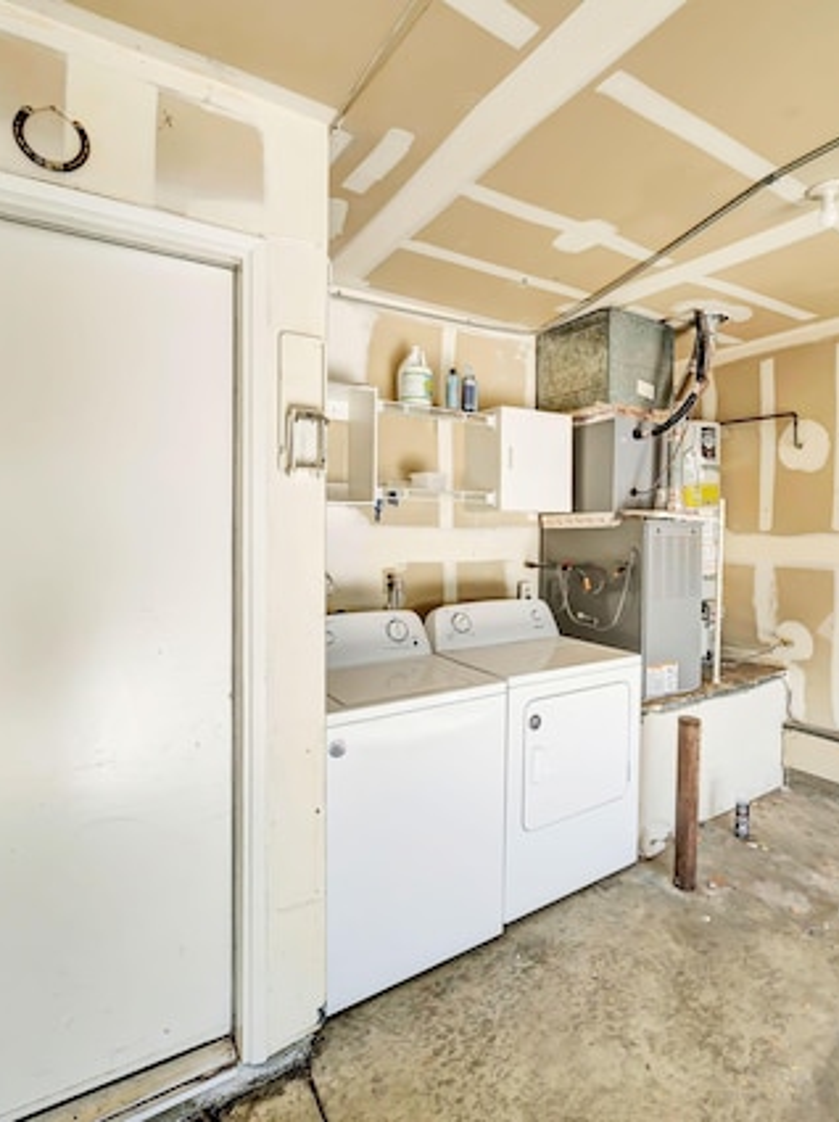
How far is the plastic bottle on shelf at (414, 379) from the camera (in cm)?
262.5
